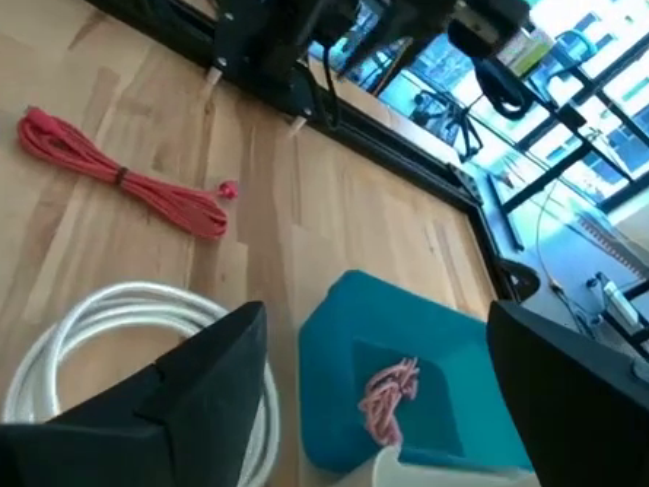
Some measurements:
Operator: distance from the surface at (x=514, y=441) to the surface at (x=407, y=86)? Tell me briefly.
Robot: Around 3.270 meters.
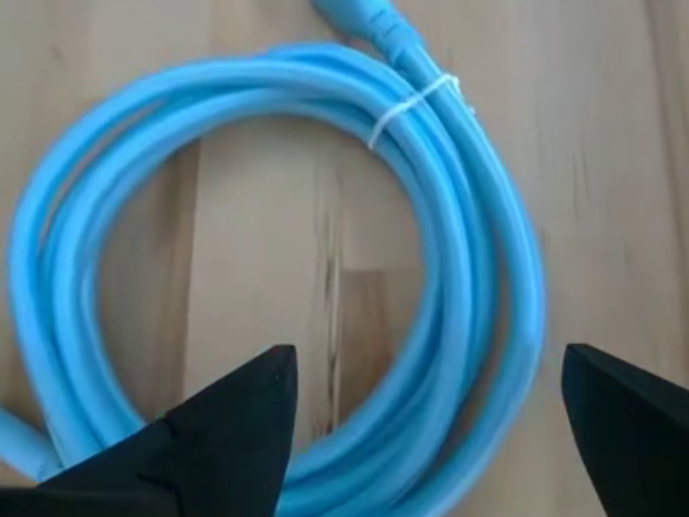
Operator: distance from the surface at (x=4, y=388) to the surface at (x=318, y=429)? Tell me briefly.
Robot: Around 0.098 meters.
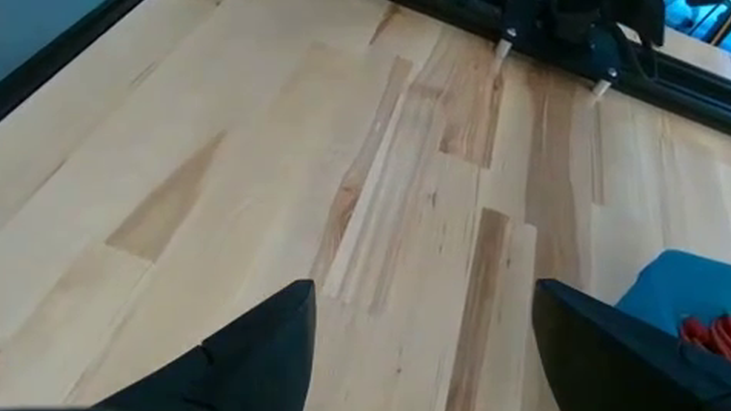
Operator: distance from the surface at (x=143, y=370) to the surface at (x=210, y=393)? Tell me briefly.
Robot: Around 0.219 meters.
